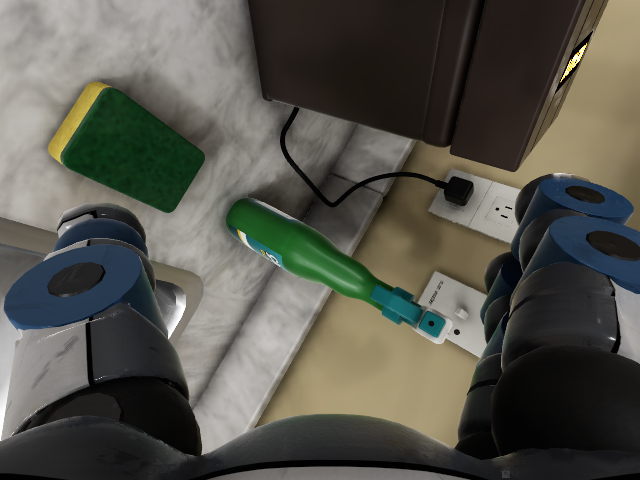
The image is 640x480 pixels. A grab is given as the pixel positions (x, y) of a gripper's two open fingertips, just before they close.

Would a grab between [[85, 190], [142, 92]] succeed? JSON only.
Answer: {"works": true}

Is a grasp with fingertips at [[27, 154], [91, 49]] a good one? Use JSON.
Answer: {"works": false, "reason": "slips"}

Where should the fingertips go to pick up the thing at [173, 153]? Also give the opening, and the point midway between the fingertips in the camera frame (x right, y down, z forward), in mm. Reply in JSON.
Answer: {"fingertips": [[102, 196], [159, 107]], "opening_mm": 87, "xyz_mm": [-156, -74, 274]}

